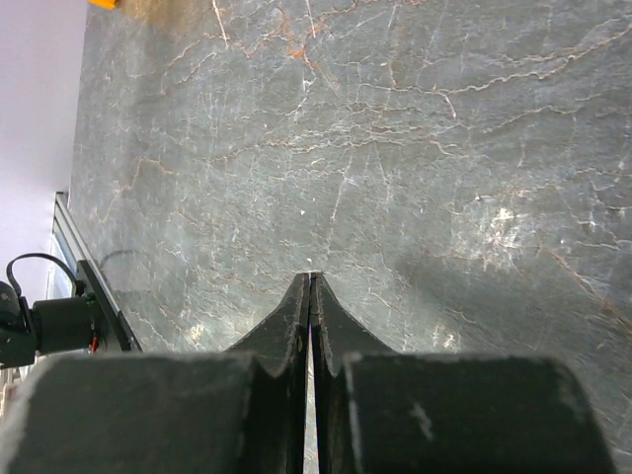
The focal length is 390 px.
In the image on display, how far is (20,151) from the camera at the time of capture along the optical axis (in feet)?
1.98

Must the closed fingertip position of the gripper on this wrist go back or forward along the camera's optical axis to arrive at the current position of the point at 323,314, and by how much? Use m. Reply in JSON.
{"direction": "back", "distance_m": 0.047}

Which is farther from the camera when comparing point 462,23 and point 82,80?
point 82,80

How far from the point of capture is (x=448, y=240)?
0.15 meters

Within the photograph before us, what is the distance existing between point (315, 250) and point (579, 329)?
0.12 metres

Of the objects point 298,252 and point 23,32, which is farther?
point 23,32

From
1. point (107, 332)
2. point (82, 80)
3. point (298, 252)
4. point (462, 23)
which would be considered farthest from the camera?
point (82, 80)

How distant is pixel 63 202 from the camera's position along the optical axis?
24.89 inches

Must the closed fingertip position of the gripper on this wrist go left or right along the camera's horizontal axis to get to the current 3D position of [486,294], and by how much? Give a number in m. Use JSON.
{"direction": "right", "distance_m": 0.064}

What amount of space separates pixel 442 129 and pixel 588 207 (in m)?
0.06

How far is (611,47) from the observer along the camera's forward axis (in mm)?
112

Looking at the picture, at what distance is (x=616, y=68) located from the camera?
0.11 metres

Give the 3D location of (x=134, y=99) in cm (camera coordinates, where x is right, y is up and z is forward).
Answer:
(-18.2, 14.0, 38.9)

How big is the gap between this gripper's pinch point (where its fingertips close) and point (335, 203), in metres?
0.06

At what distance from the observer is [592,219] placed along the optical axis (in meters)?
0.12

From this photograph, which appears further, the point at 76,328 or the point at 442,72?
the point at 76,328

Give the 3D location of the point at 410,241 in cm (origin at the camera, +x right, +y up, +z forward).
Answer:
(4.0, -0.2, 16.2)

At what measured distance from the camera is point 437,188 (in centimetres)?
15.2

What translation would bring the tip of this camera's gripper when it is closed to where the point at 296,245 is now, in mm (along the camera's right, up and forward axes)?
(-7, 14, 64)

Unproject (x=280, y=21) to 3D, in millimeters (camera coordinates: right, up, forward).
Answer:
(-19, 125, 221)

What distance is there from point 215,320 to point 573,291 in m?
0.22

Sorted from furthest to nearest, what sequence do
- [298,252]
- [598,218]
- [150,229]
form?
1. [150,229]
2. [298,252]
3. [598,218]

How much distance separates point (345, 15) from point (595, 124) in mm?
124

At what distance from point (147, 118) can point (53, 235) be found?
45.1 centimetres

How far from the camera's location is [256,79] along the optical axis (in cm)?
23.8

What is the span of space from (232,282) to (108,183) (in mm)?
289

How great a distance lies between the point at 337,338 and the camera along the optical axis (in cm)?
8.7
